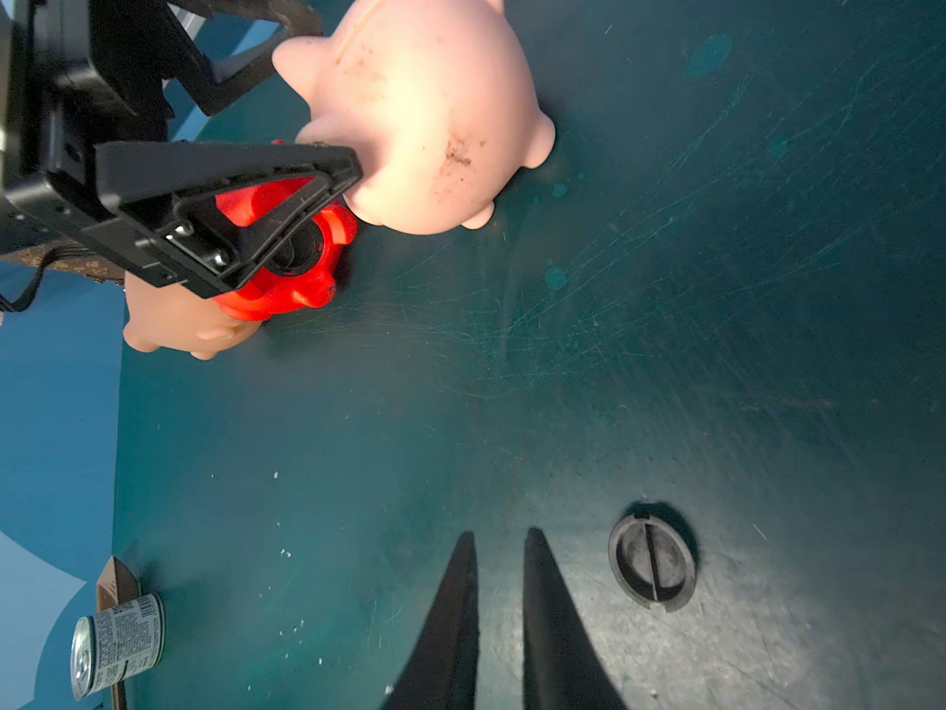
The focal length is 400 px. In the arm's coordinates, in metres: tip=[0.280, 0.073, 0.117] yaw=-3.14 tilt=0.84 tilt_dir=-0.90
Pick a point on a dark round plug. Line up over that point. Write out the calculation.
Dark round plug: at (651, 562)
Where the gripper would land: (627, 490)
Error right in the picture ≈ 0.010 m
Error up in the picture ≈ -0.026 m
Picture right, in the arm's axes = (cos(yaw), sin(yaw)) = (cos(-3.14), sin(-3.14)) = (-1.000, -0.002)
Picture up, in the arm's axes = (-sin(yaw), cos(yaw)) = (0.002, -1.000)
Move = error right × picture right + error up × picture up = 0.010 × (-1.000, -0.002) + (-0.026) × (0.002, -1.000) = (-0.010, 0.026) m
Target = tip + move = (0.280, 0.073) + (-0.010, 0.026) = (0.270, 0.099) m
Length of the move = √((-0.010)² + 0.026²) = 0.028 m
Lined up already (within 0.02 m)? 0.028 ≥ 0.02, so no
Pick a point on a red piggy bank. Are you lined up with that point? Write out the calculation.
Red piggy bank: at (292, 289)
Where the gripper would land: (627, 490)
Error right in the picture ≈ -0.234 m
Error up in the picture ≈ 0.117 m
Picture right, in the arm's axes = (cos(yaw), sin(yaw)) = (cos(-3.14), sin(-3.14)) = (-1.000, -0.002)
Picture up, in the arm's axes = (-sin(yaw), cos(yaw)) = (0.002, -1.000)
Move = error right × picture right + error up × picture up = -0.234 × (-1.000, -0.002) + 0.117 × (0.002, -1.000) = (0.234, -0.117) m
Target = tip + move = (0.280, 0.073) + (0.234, -0.117) = (0.514, -0.044) m
Length of the move = √(0.234² + (-0.117)²) = 0.262 m
Lined up (within 0.02 m)? 0.262 ≥ 0.02, so no
